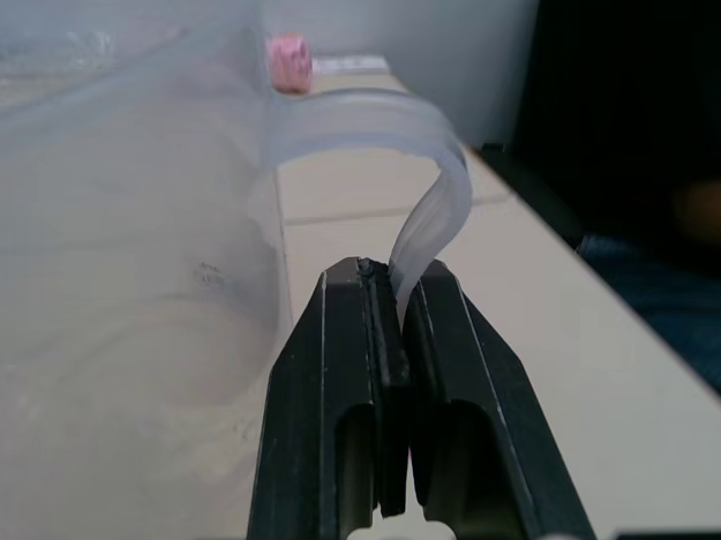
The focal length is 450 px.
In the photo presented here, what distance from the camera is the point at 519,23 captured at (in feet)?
2.660

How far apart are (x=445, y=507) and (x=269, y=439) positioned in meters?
0.028

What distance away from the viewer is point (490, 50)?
82.5 cm

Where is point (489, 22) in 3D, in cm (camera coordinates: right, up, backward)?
(23.2, 44.4, -80.2)

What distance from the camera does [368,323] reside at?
0.065 meters

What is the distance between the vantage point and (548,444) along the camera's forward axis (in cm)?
5.7

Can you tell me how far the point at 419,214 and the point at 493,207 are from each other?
0.917 feet

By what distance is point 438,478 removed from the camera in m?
0.062

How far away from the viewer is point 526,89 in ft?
2.806

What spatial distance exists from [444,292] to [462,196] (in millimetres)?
15

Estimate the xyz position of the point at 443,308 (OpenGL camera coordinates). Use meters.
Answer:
(0.012, -0.006, -0.067)

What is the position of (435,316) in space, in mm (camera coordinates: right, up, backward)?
(11, -7, -66)

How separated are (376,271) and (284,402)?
0.090 feet

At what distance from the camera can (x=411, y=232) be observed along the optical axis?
0.076m

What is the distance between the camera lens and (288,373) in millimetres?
61

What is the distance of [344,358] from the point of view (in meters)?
0.060

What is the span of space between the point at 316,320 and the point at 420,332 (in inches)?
0.60
